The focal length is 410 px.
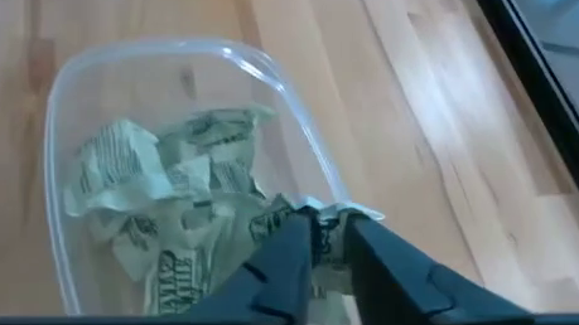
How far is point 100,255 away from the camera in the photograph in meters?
0.160

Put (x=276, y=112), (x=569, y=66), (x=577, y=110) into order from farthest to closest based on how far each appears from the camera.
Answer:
(x=569, y=66) > (x=577, y=110) > (x=276, y=112)

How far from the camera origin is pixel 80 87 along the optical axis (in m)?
0.192

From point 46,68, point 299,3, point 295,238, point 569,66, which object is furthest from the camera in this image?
point 569,66

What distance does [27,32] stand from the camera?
0.195 meters

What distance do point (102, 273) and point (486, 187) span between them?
22.3 cm

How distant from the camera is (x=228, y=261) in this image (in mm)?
145

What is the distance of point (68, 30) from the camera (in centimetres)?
20.4

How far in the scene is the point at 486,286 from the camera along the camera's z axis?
0.221 meters

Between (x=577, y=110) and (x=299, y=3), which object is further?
(x=577, y=110)

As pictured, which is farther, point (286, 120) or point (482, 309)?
point (286, 120)

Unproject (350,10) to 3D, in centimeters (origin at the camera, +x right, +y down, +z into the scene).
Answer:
(4.4, -11.0, 29.6)

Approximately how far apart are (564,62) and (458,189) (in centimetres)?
240.3

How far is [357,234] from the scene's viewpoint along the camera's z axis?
0.096 metres

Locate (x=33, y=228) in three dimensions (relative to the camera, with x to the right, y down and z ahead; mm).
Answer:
(-97, 25, 157)

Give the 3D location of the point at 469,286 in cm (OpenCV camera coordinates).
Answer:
(3.0, 2.1, 6.7)

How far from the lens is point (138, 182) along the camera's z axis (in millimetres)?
134

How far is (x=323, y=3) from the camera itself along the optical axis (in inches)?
11.39

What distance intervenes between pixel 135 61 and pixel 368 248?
170 millimetres

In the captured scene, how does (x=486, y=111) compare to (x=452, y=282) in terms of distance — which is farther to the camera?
(x=486, y=111)

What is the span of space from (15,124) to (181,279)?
100 mm

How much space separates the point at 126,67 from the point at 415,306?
0.614 ft

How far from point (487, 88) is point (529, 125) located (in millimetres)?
42
